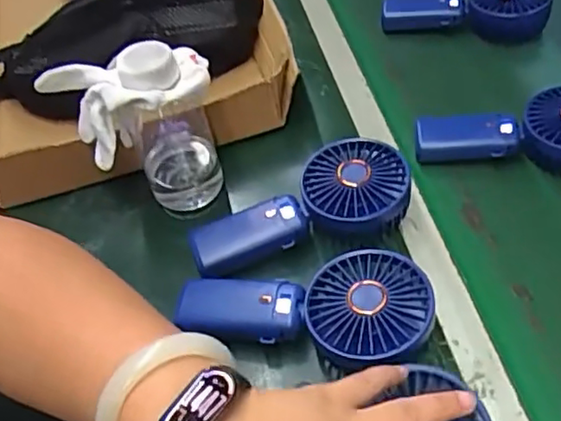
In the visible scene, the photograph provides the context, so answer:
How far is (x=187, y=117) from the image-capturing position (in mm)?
545

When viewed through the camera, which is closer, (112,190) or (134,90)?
(134,90)

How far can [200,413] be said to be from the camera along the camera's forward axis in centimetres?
28.7

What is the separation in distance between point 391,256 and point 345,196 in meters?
0.076

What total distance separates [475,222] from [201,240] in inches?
9.40

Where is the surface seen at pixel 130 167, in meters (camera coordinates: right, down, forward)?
(-0.138, -0.040, 0.590)

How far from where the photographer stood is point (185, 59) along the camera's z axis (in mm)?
484

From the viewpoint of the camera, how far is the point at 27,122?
66.7cm

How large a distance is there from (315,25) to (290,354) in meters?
0.423

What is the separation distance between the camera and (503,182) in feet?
1.831

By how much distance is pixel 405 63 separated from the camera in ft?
2.390

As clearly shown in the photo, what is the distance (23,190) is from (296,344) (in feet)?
0.957

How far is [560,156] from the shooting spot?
1.765 ft

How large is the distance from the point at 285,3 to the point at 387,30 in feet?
0.417

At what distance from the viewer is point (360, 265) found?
1.525 ft

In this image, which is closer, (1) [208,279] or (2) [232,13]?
(1) [208,279]

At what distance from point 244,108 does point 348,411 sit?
0.328 m

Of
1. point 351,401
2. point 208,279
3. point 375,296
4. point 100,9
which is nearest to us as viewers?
point 351,401

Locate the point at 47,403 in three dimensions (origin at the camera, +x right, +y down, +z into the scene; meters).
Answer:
(-0.130, 0.108, 0.360)

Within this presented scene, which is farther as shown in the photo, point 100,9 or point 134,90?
point 100,9

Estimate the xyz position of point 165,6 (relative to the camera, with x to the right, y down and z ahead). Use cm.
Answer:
(-11.4, -20.3, 63.5)

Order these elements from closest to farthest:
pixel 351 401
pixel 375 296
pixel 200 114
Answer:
pixel 351 401
pixel 375 296
pixel 200 114

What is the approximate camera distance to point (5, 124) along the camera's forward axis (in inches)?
26.14
